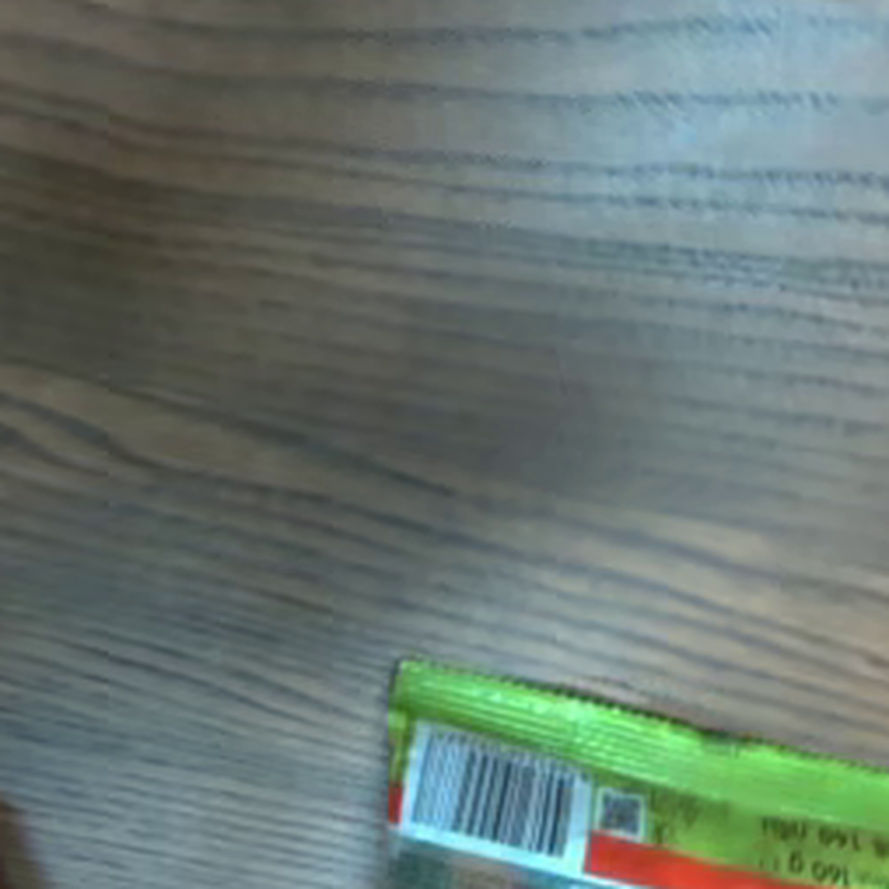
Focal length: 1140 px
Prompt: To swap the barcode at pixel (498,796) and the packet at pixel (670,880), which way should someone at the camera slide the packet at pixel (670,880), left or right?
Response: Left

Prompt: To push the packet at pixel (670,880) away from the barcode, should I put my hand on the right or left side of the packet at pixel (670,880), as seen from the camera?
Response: Left

